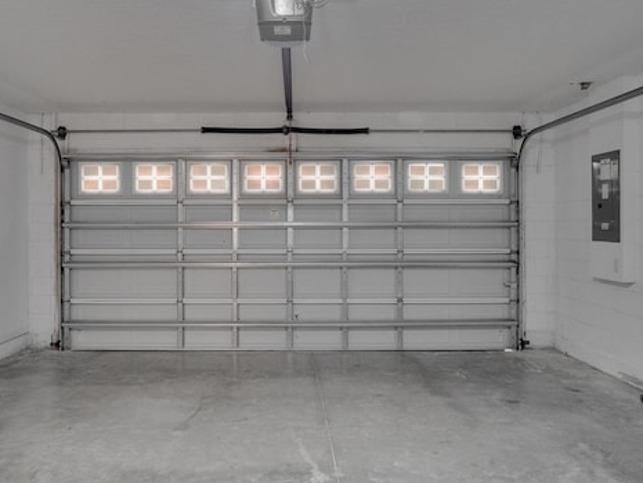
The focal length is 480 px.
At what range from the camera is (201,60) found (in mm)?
3996

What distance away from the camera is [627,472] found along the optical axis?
3158 millimetres

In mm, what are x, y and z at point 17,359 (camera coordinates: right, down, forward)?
(-3510, 1354, 5354)

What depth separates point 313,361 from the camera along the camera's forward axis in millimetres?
5475

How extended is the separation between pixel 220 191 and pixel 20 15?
3.06 meters

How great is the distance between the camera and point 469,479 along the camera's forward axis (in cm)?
302

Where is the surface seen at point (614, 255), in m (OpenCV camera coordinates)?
(2.87, 0.13, 4.88)

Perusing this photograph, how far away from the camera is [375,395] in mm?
4439

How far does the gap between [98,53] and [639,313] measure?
5429 mm

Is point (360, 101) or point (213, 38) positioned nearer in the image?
point (213, 38)

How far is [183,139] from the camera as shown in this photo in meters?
5.87

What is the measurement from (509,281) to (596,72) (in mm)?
2597

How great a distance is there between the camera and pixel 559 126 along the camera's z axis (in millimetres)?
6006

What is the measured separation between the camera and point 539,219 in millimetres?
6135

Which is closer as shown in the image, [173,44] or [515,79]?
[173,44]

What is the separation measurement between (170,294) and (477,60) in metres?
4.26

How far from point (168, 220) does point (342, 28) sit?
347cm

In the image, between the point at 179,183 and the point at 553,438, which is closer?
the point at 553,438

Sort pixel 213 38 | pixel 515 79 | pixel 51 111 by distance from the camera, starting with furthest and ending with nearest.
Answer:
pixel 51 111 → pixel 515 79 → pixel 213 38

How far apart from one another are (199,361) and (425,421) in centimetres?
268

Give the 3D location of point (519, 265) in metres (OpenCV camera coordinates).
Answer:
(2.43, 0.28, 6.07)

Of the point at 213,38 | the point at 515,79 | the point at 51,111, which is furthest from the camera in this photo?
the point at 51,111

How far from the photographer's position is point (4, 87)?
469 cm
